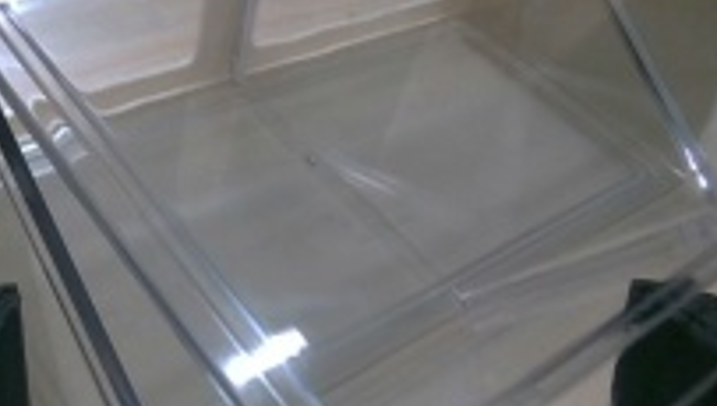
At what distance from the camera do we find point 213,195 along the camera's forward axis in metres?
0.23

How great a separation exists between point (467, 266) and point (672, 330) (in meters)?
0.16

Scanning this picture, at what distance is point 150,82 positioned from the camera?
0.834 ft

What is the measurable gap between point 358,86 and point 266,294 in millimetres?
108

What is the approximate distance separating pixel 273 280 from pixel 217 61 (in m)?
0.09

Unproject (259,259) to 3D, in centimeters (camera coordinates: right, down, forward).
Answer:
(-2.9, 1.6, 22.1)

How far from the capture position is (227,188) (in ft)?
0.78

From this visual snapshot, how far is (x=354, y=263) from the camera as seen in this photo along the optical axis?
9.11 inches

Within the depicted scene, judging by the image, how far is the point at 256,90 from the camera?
0.902 ft

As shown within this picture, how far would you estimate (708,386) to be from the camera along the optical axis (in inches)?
3.28

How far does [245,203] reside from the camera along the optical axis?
23.5cm

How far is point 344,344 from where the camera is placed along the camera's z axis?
208 millimetres

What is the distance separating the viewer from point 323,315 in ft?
0.70

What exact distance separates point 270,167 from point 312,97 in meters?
0.04

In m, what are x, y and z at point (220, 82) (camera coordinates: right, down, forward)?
(-0.049, -0.042, 0.272)

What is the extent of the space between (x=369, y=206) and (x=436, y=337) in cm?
5.1

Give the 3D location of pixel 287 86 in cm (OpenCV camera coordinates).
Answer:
(-2.6, -4.2, 28.1)
